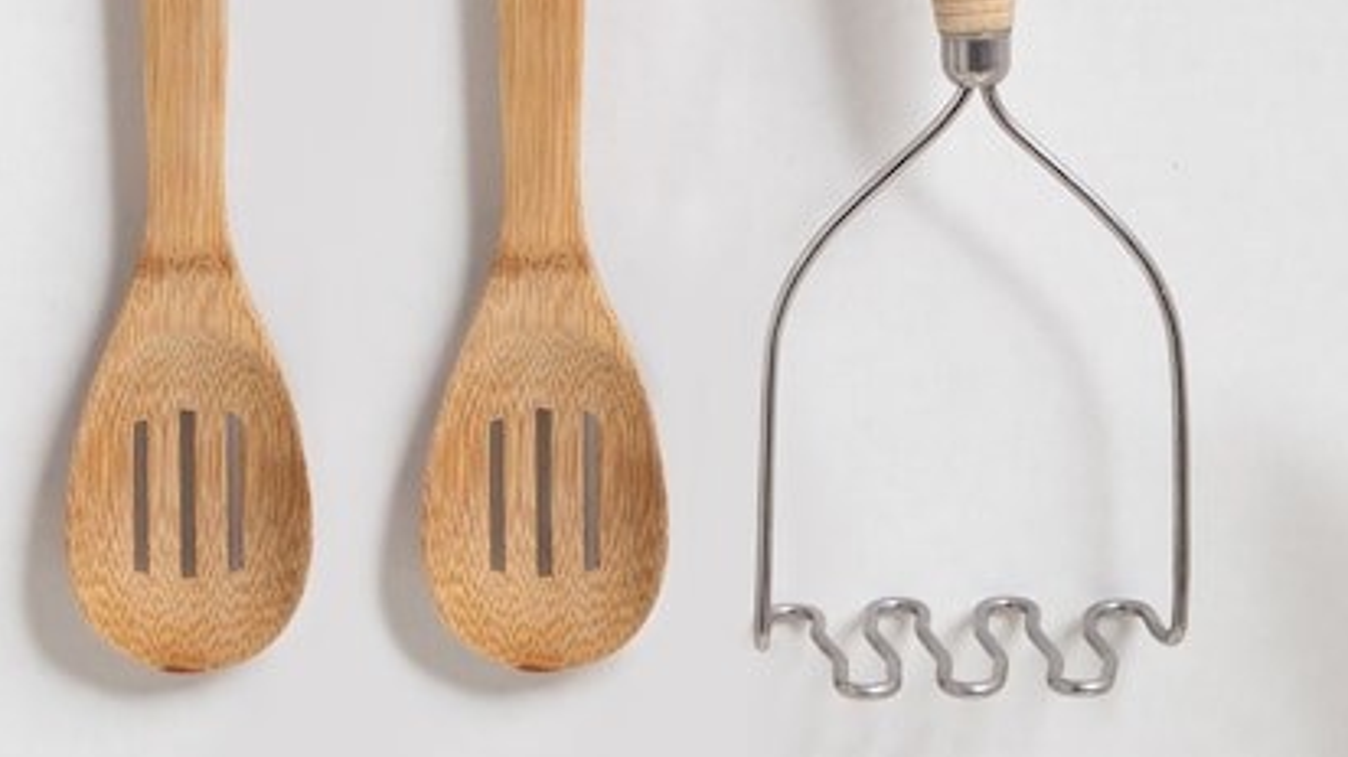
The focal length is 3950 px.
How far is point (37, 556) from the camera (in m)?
1.048
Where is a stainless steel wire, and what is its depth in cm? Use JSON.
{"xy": [1003, 608], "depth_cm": 103.9}
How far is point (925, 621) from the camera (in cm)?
103.8
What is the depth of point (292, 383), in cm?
104.5
